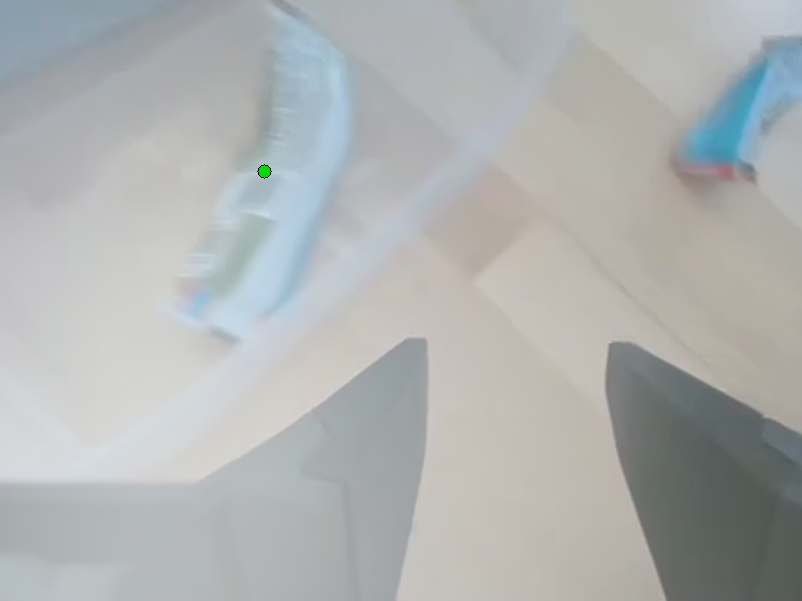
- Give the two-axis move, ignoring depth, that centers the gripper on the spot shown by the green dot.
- 3.0 inches left; 0.9 inches up
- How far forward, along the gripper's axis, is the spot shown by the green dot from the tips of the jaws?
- 3.6 inches
